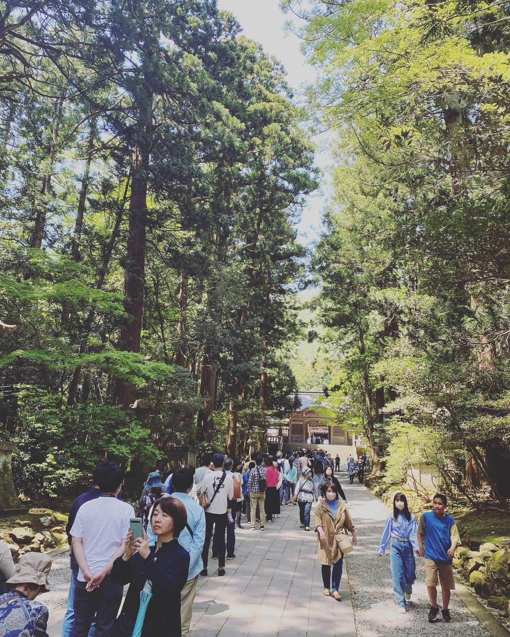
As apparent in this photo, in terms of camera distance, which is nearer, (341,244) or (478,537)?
(478,537)

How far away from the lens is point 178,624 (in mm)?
2516

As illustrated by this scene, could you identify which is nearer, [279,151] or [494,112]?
[494,112]

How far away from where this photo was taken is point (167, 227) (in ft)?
51.0

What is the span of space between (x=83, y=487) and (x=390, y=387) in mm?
8340

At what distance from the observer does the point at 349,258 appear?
1847 cm

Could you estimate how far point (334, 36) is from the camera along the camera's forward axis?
29.1 ft

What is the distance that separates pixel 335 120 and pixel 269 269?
1238 centimetres

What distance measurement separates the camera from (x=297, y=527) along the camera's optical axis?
410 inches

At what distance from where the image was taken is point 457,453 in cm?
1075

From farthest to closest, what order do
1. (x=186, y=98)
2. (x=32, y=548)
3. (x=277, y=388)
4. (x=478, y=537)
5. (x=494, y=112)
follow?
(x=277, y=388)
(x=186, y=98)
(x=478, y=537)
(x=32, y=548)
(x=494, y=112)

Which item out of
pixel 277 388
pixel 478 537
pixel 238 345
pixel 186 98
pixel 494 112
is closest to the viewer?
pixel 494 112

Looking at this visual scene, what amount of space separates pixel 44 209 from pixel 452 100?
1200 cm

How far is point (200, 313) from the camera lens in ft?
52.2

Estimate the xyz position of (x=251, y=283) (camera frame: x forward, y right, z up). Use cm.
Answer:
(2100, -17, 165)

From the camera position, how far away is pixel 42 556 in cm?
230

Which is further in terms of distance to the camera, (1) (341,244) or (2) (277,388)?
(2) (277,388)

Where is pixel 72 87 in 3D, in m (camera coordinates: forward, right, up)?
(12.45, -5.06, 6.42)

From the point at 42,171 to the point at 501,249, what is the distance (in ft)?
43.9

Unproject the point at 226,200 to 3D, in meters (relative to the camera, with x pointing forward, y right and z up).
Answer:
(15.89, -1.02, 4.15)

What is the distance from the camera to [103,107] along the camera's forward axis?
10.5m

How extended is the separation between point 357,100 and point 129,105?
7482 mm

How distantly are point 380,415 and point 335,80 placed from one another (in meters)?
15.0
